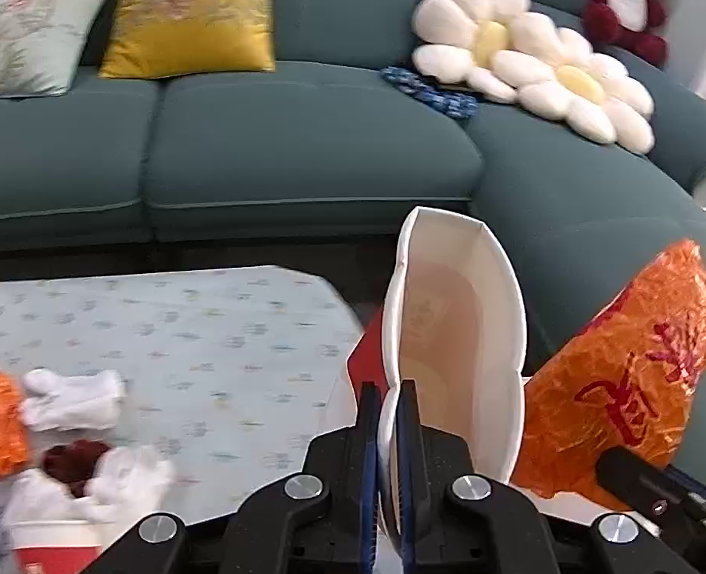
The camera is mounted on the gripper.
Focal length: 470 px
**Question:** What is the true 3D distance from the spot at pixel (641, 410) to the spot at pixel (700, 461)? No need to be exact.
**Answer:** Roughly 59 cm in a straight line.

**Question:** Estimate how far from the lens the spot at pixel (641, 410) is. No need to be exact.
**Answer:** That's 16 cm.

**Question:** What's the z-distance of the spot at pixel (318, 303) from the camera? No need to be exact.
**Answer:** 54 cm from the camera.

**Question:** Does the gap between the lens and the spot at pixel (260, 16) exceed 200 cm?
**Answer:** No

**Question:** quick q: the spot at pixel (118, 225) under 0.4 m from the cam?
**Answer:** No

